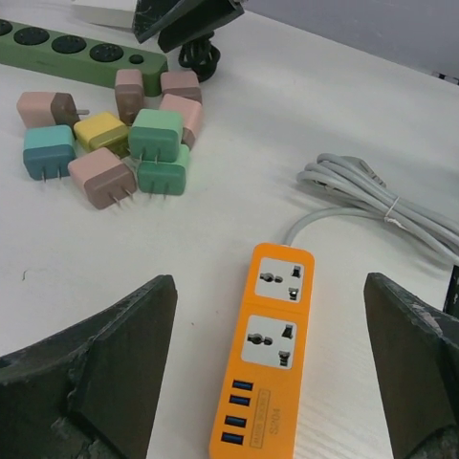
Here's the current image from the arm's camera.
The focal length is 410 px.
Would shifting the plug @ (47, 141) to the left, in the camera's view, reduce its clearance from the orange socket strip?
no

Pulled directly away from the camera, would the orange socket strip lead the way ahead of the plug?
no

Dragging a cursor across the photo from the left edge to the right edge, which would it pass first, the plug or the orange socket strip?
the plug

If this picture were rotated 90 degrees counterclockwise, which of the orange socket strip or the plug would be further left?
the plug

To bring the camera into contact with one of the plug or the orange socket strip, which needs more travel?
the plug

